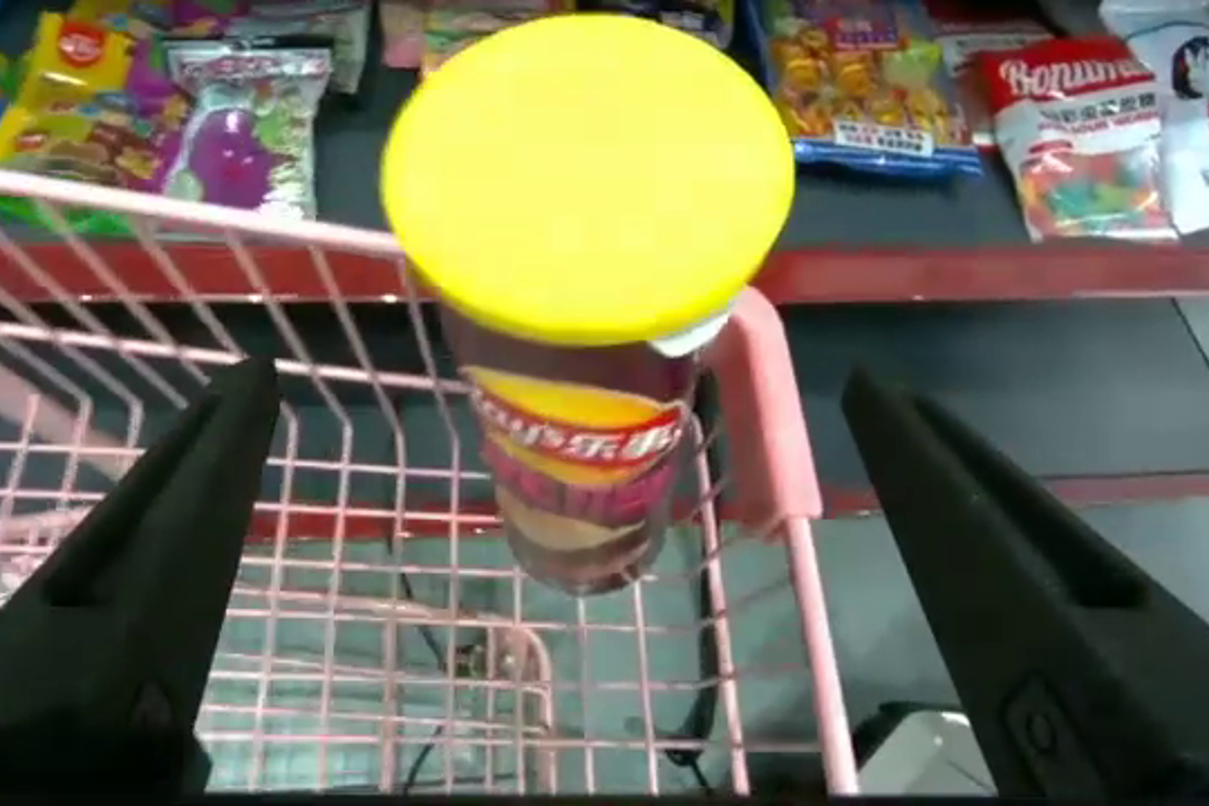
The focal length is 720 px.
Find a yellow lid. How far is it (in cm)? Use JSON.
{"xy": [589, 171], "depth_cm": 11.5}
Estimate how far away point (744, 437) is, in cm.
21.4
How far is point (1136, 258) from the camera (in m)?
0.535
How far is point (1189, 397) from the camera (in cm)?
97.1
